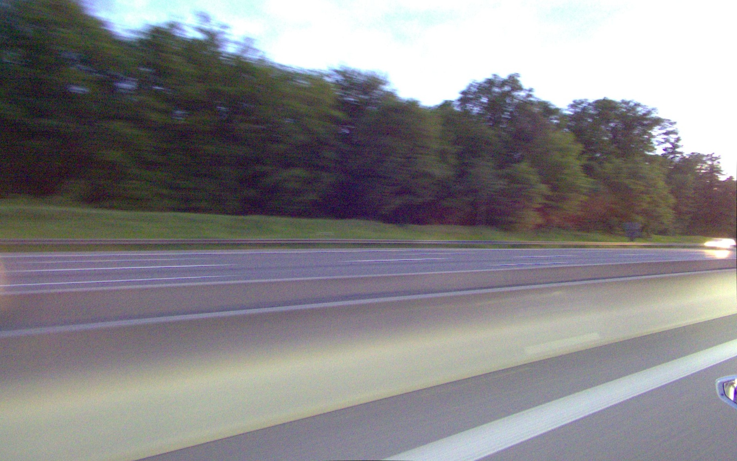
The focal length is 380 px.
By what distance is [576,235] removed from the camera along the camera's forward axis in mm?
54033

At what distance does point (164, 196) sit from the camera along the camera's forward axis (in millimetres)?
35386

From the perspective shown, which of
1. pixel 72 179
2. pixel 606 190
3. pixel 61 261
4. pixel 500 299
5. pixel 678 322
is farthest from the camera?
pixel 606 190

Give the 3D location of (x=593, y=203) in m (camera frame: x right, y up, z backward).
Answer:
(33.89, 4.33, -57.60)

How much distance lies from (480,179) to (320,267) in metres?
34.4

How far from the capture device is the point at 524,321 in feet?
15.2

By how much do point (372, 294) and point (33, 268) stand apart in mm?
14301

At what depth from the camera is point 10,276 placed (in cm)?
1105

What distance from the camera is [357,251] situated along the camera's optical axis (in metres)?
26.3

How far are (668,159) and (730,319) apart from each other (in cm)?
9122

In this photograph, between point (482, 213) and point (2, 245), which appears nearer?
point (2, 245)

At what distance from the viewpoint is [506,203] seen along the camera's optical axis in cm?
6019

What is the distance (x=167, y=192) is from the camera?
3515cm

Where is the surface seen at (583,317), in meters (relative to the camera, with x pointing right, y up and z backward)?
(2.96, -1.12, -5.28)

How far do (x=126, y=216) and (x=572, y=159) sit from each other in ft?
182

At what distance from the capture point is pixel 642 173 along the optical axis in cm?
6183

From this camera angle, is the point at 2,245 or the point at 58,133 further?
the point at 58,133

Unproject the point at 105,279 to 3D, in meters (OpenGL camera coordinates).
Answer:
(-7.50, -1.25, -10.66)

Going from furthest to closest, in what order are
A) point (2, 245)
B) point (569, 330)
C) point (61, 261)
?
point (2, 245), point (61, 261), point (569, 330)

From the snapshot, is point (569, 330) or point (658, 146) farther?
point (658, 146)

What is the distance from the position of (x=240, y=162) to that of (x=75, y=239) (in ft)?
71.6

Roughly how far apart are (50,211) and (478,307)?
105 ft

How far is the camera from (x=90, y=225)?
1019 inches
